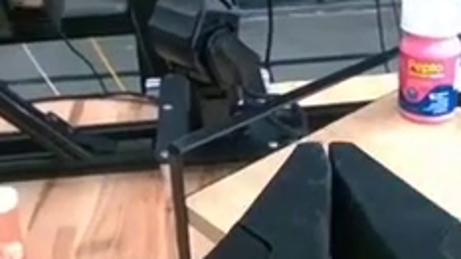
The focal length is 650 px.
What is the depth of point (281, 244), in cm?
6.9
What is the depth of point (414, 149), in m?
0.379
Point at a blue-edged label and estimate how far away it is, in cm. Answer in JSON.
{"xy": [426, 103], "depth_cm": 40.8}
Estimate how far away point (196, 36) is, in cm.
59.6
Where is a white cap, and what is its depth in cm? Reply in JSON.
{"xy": [434, 8], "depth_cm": 39.5}
